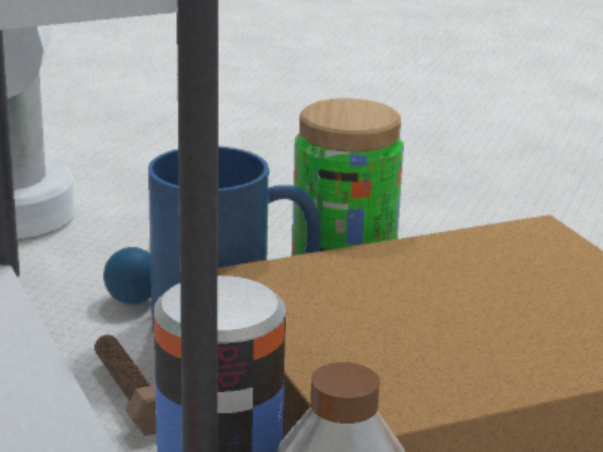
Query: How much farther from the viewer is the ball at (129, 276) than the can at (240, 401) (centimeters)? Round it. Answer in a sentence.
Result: Relative to the can at (240, 401), the ball at (129, 276) is further back by 24 cm.
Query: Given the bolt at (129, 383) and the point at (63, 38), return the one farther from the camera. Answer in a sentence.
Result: Between the point at (63, 38) and the bolt at (129, 383), the one that lies farther from the camera is the point at (63, 38).
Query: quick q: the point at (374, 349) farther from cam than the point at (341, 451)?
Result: yes
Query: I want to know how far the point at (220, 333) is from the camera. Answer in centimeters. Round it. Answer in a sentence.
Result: The distance from the camera to the point at (220, 333) is 62 cm.
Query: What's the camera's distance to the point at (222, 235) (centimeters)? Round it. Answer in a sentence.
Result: By my estimate, the point at (222, 235) is 81 cm from the camera.
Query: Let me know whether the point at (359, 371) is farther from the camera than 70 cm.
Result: no
